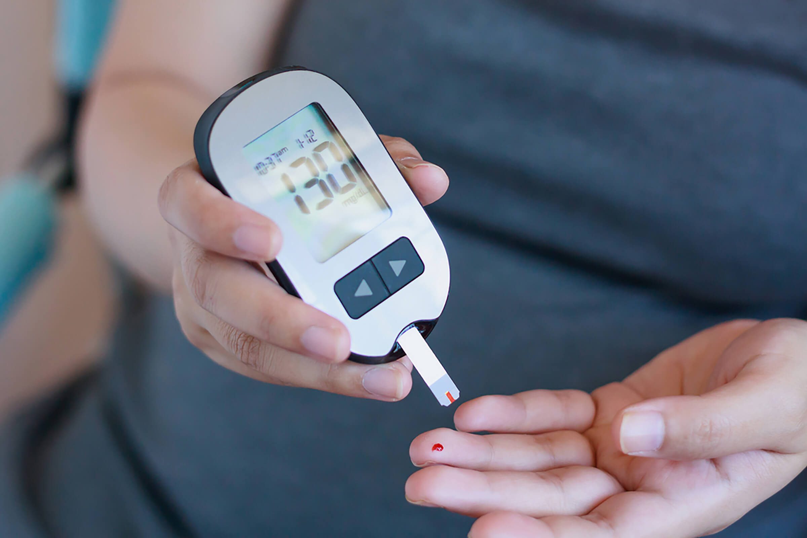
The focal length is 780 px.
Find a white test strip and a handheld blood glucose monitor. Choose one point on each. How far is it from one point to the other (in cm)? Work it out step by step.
White test strip: at (428, 366), depth ≈ 23.2 cm
Handheld blood glucose monitor: at (332, 212), depth ≈ 23.1 cm
Difference across the image ≈ 5.4 cm
Depth difference = 23.2 − 23.1 = 0.1 cm
Distance = √(difference across the image² + depth difference²) = √(5.4² + 0.1²) = 5.4 cm
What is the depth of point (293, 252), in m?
0.22
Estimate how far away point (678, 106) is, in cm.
30.0
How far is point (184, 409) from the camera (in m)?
0.33
